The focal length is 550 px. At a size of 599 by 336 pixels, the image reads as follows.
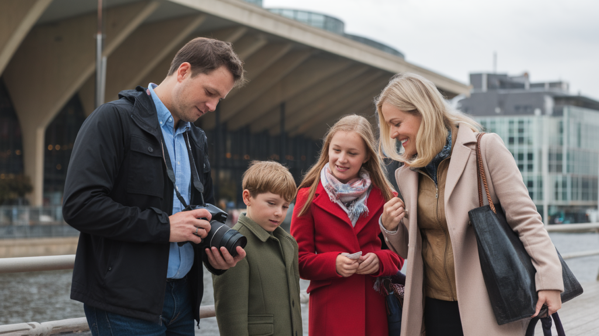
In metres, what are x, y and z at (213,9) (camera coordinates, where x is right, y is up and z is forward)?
(-3.85, 7.06, 24.48)

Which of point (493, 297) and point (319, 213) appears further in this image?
point (319, 213)

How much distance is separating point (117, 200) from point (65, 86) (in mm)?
25349

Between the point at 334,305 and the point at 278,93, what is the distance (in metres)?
33.7

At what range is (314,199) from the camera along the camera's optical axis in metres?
3.05

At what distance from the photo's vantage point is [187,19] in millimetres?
25156

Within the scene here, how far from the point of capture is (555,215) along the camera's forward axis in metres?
60.3

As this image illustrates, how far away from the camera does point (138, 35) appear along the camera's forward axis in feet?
86.5

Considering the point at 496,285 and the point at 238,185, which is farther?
the point at 238,185

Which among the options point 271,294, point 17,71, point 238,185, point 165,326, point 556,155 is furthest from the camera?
point 556,155

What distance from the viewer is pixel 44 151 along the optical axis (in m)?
29.8

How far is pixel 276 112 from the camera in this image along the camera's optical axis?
3981cm

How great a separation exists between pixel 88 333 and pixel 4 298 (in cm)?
1307

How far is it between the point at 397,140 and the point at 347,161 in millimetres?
350

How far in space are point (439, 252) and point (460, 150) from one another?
0.50m

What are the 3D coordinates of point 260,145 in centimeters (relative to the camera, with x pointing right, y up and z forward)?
(-301, 172, 4178)

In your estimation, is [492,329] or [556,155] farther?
[556,155]

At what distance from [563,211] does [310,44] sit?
4309 centimetres

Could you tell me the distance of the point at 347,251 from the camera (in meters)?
3.02

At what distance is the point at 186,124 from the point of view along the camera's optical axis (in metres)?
2.40

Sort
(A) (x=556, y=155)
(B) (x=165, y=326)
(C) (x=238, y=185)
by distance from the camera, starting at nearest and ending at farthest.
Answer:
(B) (x=165, y=326) → (C) (x=238, y=185) → (A) (x=556, y=155)

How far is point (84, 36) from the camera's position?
962 inches

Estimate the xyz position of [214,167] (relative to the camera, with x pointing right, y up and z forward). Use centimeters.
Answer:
(-589, 6, 3794)
